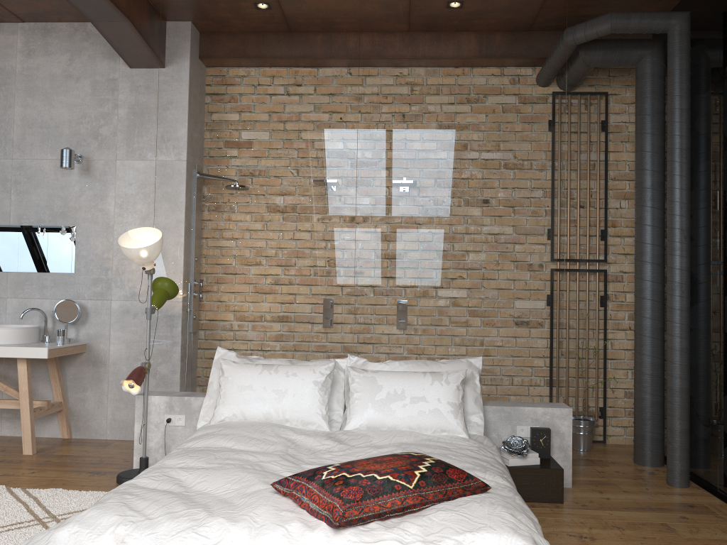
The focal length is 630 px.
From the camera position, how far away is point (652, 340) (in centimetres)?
451

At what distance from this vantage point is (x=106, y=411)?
197 inches

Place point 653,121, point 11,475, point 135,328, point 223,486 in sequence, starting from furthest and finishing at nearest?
point 135,328 → point 653,121 → point 11,475 → point 223,486

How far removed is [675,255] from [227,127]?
311 cm

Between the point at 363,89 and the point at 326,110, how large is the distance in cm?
29

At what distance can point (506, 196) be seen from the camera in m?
4.25

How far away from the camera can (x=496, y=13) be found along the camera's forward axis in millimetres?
4303

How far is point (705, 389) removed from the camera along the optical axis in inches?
161

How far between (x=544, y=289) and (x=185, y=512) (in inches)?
111

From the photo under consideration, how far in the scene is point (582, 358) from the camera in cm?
513

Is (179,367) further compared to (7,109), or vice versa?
(7,109)

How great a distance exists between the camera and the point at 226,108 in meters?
4.39

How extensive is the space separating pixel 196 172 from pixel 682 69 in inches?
130

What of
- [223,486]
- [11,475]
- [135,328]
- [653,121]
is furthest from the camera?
[135,328]

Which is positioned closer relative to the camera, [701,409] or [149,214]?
[701,409]

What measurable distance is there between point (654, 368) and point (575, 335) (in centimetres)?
75

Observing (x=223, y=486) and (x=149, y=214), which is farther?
(x=149, y=214)

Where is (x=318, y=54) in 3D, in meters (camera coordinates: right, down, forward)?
(-0.31, -1.51, 4.37)

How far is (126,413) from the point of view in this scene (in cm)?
499

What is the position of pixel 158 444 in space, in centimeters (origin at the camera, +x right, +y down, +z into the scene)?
(-134, 113, 412)

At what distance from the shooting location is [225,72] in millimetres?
4395

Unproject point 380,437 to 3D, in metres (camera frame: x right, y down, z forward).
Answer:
(0.10, 0.90, 3.45)

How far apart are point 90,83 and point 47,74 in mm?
369
